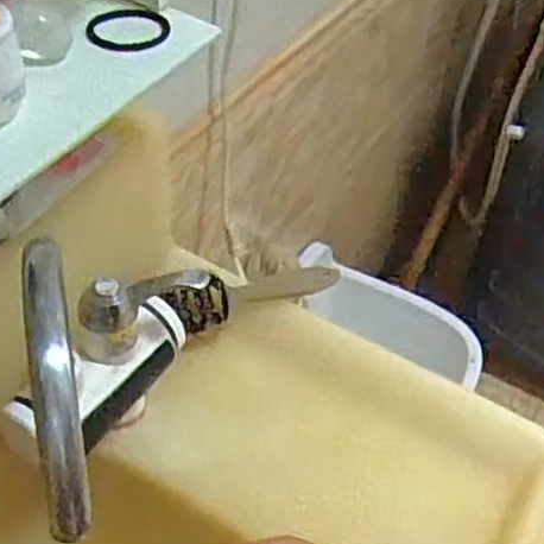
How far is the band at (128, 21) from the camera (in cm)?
62.8
